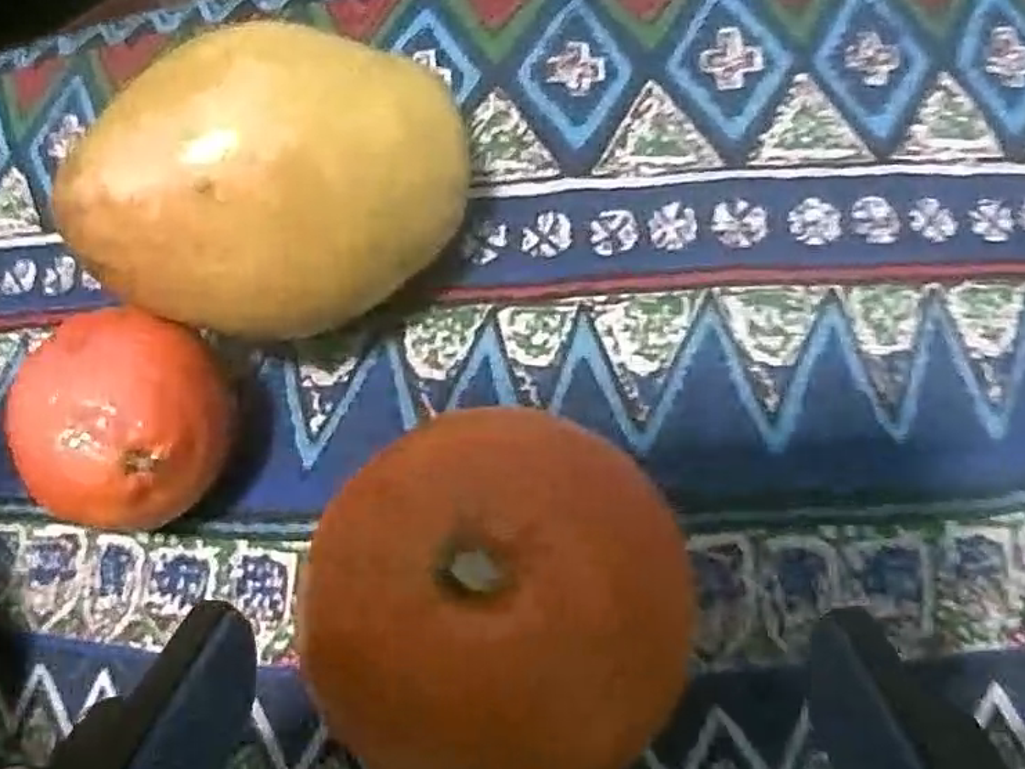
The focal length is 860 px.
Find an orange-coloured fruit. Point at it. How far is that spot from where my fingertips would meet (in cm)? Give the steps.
Where the fingertips would meet: at (536, 632), depth ~ 12.9 cm
Orange-coloured fruit: at (500, 591), depth ~ 10.9 cm
Forward = object depth - fingertip depth = 10.9 - 12.9 = -2.0 cm
Right of the fingertips ~ -0.5 cm
Down from the fingertips ~ -1.1 cm
Distance = sqrt(forward**2 + right**2 + down**2) = sqrt((-2.0)**2 + (-0.5)**2 + (-1.1)**2) = 2.3 cm
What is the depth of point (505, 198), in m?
0.189
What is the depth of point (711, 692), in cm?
14.9
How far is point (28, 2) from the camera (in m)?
0.643
